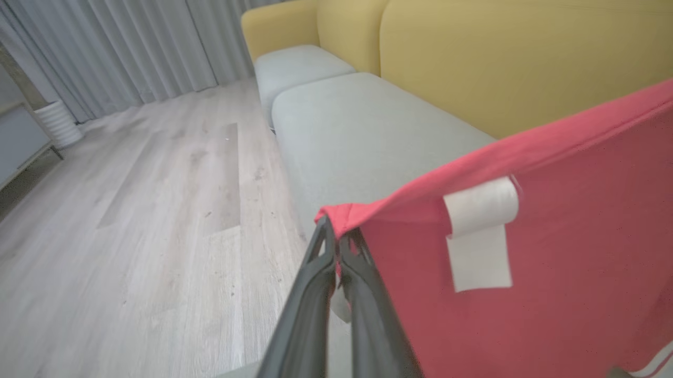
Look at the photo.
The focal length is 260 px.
Given the short cushion located at (x=299, y=65) and the long cushion located at (x=368, y=137), return the one farther from the camera.
The short cushion.
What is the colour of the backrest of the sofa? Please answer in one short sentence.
The backrest of the sofa is yellow.
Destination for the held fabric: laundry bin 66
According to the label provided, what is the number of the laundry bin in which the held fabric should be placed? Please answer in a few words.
Laundry bin 66
What's the depth to the spot at (x=235, y=308)?
81.4 cm.
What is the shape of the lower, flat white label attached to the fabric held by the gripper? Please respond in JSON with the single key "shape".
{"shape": "rectangular"}
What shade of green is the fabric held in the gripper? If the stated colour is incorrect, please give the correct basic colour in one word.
Red
